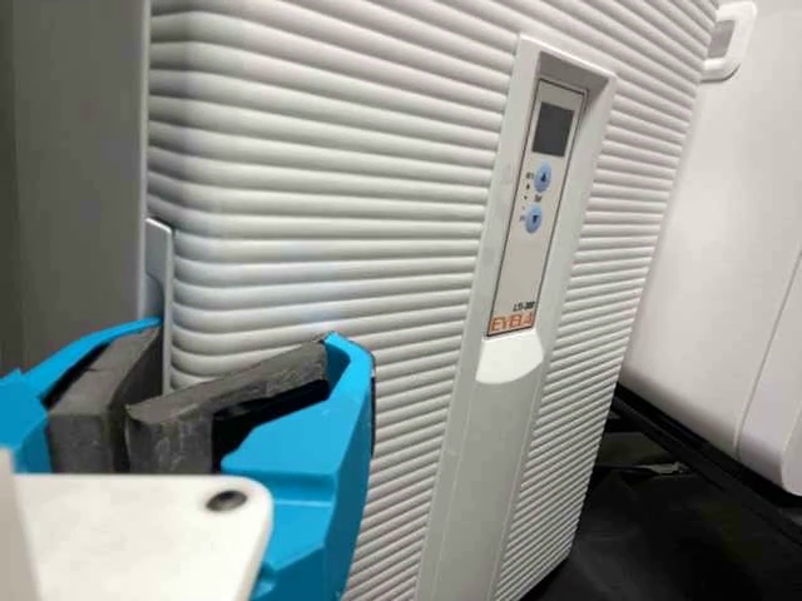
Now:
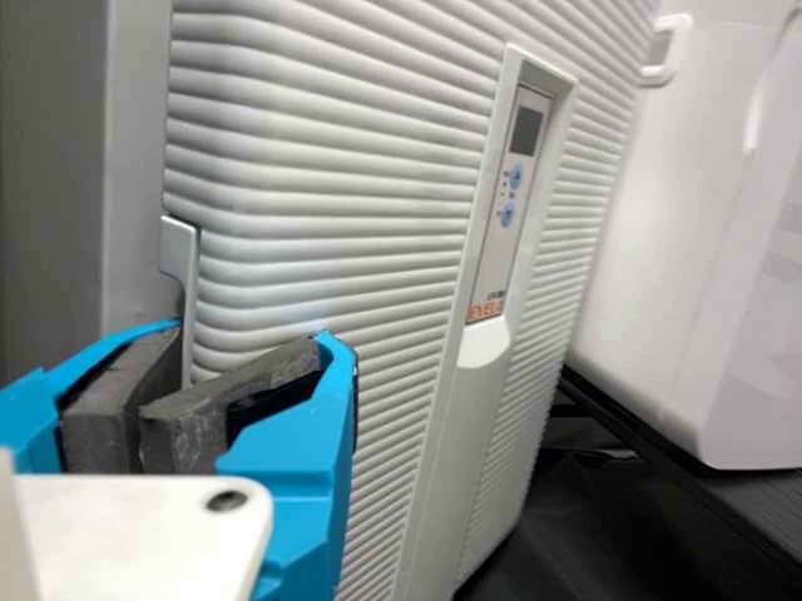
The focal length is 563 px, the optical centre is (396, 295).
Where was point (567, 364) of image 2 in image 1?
[620, 383]
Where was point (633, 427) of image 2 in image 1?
[699, 450]
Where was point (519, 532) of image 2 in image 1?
[571, 563]
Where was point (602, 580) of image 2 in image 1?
out of view
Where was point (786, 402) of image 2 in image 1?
out of view
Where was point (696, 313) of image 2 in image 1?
[773, 327]
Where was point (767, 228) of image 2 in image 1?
out of view
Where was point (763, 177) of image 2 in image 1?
out of view
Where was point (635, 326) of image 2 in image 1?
[701, 341]
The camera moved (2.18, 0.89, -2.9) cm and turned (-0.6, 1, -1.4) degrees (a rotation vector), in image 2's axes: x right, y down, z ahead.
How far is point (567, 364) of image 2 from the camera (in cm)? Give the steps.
Same point in image 1: (620, 383)
Lens distortion: small
With the camera's turn undone = (620, 383) rotated by (0.6, -1, 1.4) degrees = (606, 382)
Shift in x = 606 - 567 = 39 px
Pixels from centre = 606 - 396 = 210 px
Depth = (focal length * move right - pixels from centre * move ahead) / shift = (563 * 2.18 - 210 * (-2.9)) / 39 = (1227.34 - (-609)) / 39 = 1836.34 / 39 = 47.1 cm
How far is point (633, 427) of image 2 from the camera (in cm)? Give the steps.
Same point in image 1: (699, 450)
Lens distortion: small
With the camera's turn undone = (699, 450) rotated by (0.6, -1, 1.4) degrees = (682, 449)
Shift in x = 682 - 633 = 49 px
Pixels from centre = 682 - 396 = 286 px
Depth = (focal length * move right - pixels from centre * move ahead) / shift = (563 * 2.18 - 286 * (-2.9)) / 49 = (1227.34 - (-829.4)) / 49 = 2056.74 / 49 = 42.0 cm
